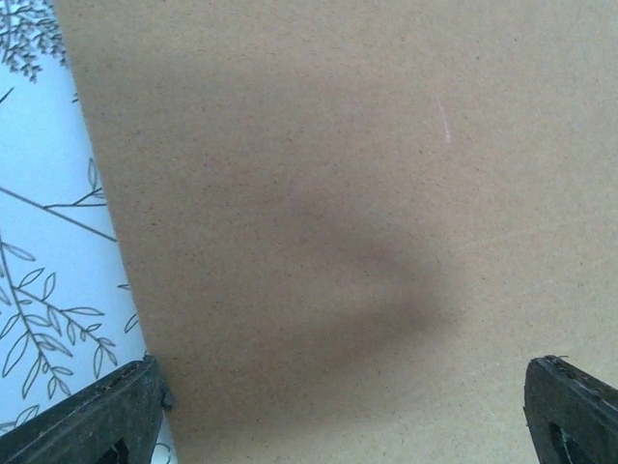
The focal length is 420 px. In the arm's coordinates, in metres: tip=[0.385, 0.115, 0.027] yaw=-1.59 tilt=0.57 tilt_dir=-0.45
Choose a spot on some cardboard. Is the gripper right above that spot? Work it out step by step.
Cardboard: at (424, 188)
Spot straight below the gripper: (326, 365)
Gap right in the picture ≈ 0.029 m
Gap up in the picture ≈ 0.048 m
Picture right, in the arm's axes = (cos(yaw), sin(yaw)) = (cos(-1.59), sin(-1.59)) = (-0.019, -1.000)
Picture up, in the arm's axes = (-sin(yaw), cos(yaw)) = (1.000, -0.019)
Move = gap right × picture right + gap up × picture up = 0.029 × (-0.019, -1.000) + 0.048 × (1.000, -0.019) = (0.047, -0.030) m
Goal = tip + move = (0.385, 0.115) + (0.047, -0.030) = (0.432, 0.085) m
Length of the move = √(0.047² + (-0.030)²) = 0.056 m
Lined up (within 0.02 m)? 0.056 ≥ 0.02, so no
